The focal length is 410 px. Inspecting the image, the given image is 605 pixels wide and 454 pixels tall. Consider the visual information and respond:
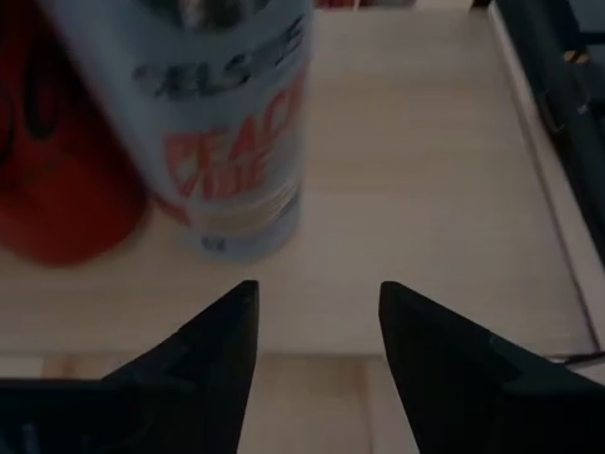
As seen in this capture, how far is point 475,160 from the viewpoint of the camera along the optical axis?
0.197m

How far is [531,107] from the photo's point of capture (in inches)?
8.08

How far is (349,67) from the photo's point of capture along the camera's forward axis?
0.224 m

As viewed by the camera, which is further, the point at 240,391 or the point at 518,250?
the point at 518,250

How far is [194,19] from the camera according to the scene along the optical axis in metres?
0.068

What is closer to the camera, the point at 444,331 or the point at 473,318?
the point at 444,331

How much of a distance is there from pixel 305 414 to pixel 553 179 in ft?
0.672

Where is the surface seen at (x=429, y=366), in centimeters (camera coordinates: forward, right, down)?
(7.9, 2.4, 2.7)

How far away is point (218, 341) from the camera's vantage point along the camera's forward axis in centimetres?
7.0

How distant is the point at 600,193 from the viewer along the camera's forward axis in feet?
0.489

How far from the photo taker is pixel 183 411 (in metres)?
0.049

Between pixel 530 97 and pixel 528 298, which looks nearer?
pixel 528 298

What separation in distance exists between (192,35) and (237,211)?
0.061 metres

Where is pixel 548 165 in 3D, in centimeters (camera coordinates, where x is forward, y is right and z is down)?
(18.8, 11.1, -2.8)

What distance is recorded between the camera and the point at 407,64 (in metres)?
0.226

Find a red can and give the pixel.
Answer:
(18, 139)

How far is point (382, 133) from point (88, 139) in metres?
0.133

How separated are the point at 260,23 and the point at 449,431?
8.0cm
